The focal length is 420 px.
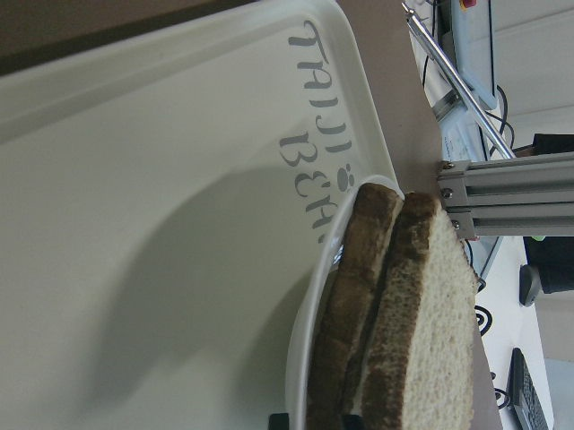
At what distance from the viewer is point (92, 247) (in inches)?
5.48

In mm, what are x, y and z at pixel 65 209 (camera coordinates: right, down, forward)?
(-71, -3, 133)

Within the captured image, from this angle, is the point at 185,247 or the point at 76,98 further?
the point at 185,247

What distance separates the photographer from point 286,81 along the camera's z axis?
8.64 inches

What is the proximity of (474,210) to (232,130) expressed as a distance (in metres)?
0.256

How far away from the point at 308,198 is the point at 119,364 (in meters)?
0.127

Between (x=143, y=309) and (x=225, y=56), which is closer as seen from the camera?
(x=143, y=309)

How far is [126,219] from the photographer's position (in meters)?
0.149

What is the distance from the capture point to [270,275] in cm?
20.5

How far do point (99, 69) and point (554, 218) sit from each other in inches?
13.17

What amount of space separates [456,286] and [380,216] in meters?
0.053

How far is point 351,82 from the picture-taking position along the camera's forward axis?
260 mm

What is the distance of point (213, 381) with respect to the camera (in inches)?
6.95

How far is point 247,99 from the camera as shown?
0.647 feet

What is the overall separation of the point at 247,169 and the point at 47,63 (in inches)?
3.53

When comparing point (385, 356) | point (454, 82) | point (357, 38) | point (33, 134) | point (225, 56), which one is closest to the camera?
point (33, 134)

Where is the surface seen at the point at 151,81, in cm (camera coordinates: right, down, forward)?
(-5.2, -5.2, 15.8)

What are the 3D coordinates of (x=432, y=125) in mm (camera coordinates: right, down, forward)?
(129, -82, 371)

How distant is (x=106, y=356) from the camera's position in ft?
0.464

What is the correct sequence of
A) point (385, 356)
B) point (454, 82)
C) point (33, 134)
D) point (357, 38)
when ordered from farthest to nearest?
point (454, 82) → point (357, 38) → point (385, 356) → point (33, 134)

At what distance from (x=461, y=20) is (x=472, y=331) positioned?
0.595 m

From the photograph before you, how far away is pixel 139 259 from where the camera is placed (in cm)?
15.2

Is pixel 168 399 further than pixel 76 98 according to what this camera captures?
Yes
